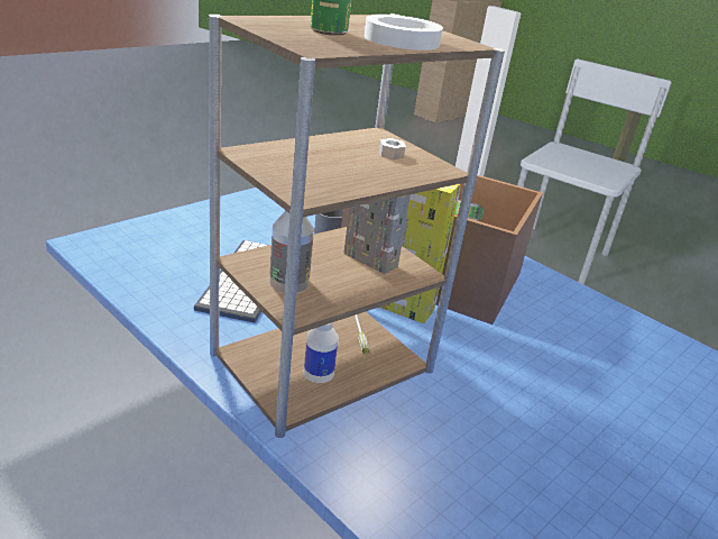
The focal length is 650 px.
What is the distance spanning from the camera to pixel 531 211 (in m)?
1.39

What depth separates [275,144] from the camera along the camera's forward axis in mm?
1046

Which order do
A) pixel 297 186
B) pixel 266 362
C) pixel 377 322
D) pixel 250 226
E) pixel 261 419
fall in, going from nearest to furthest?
pixel 297 186 → pixel 261 419 → pixel 266 362 → pixel 377 322 → pixel 250 226

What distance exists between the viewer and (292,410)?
1081 millimetres

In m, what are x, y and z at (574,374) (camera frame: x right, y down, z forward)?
(0.426, 0.207, 1.275)

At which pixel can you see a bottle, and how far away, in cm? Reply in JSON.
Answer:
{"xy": [321, 354], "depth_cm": 111.5}

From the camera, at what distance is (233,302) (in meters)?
1.32

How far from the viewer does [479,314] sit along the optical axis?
139.5cm

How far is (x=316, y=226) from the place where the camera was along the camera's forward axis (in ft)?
5.23

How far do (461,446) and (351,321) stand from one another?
1.190ft

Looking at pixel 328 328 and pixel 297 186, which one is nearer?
pixel 297 186

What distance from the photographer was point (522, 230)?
1.34 metres

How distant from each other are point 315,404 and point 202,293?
0.41 meters

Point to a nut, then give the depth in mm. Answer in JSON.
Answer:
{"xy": [392, 148], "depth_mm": 1041}

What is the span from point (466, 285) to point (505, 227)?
255 millimetres

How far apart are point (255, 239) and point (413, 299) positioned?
1.522ft

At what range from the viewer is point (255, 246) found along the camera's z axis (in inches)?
60.37

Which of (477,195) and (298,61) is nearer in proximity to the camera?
(298,61)

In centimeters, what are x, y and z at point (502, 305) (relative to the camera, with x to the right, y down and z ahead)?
(32.1, 8.2, 144.9)
